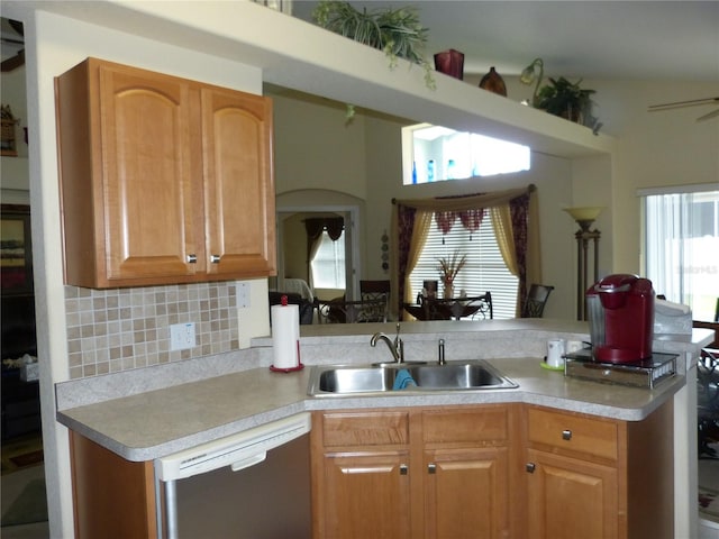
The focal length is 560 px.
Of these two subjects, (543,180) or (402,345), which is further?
(543,180)

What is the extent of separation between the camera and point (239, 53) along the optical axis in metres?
2.23

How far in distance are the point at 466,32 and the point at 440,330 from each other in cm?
252

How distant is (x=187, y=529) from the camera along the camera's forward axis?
1.62 metres

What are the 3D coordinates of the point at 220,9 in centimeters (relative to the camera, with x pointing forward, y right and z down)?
(200, -50, -93)

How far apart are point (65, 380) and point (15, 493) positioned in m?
2.27

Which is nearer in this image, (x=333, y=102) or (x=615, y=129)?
(x=615, y=129)

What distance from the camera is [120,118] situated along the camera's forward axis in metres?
1.79

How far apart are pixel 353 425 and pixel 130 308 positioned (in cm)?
95

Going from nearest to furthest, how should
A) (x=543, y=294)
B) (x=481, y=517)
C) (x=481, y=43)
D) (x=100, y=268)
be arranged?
1. (x=100, y=268)
2. (x=481, y=517)
3. (x=481, y=43)
4. (x=543, y=294)

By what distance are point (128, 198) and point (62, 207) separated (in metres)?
0.27

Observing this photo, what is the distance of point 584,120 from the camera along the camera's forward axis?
5.24m

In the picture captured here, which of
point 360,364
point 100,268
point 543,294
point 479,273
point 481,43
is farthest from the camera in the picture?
point 479,273

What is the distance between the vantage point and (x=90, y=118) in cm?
173

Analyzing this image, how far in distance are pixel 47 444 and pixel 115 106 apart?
46.1 inches

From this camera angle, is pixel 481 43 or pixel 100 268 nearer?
pixel 100 268

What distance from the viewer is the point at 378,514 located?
6.88ft

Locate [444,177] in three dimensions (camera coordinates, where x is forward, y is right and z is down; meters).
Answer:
(7.31, 1.11, -1.20)

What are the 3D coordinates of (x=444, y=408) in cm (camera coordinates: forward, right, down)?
(211, 32, 52)

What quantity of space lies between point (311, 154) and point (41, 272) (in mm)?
6014

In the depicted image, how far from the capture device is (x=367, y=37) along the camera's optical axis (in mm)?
2584

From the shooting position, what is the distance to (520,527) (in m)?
2.14

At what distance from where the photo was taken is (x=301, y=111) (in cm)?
760
